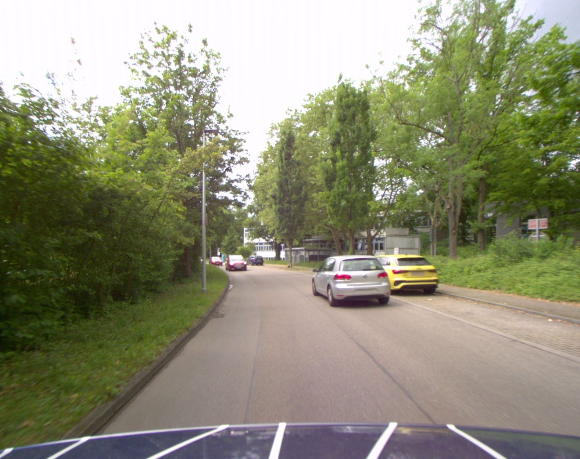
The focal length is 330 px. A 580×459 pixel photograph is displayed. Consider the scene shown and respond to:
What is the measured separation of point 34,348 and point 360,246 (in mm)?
66947

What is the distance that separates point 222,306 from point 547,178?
78.2 ft

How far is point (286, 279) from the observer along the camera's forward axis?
21.0 metres

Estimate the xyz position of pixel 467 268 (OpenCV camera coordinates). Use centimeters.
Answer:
(765, 170, 1420)

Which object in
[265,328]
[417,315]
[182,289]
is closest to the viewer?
[265,328]

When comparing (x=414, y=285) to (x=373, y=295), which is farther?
(x=414, y=285)

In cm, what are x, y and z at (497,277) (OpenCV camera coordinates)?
(746, 176, 1189)

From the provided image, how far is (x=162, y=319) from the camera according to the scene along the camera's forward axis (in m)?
7.21

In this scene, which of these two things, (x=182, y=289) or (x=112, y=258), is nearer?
(x=112, y=258)

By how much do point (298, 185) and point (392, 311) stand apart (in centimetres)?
2490

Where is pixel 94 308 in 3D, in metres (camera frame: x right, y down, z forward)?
(-4.80, 1.94, 7.80)

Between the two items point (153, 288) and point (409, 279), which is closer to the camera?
point (409, 279)

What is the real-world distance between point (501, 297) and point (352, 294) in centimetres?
578

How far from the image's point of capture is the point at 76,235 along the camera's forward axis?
647 centimetres

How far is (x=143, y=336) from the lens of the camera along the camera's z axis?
562 centimetres

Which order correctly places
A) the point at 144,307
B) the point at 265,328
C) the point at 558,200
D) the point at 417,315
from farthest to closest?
the point at 558,200, the point at 144,307, the point at 417,315, the point at 265,328

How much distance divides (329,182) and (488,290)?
9.69 metres

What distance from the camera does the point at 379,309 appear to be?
922cm

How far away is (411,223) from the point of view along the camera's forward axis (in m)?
52.1

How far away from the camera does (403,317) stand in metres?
7.97

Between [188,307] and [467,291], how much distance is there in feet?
32.6

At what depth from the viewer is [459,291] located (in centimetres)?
1209

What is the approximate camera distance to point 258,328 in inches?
290
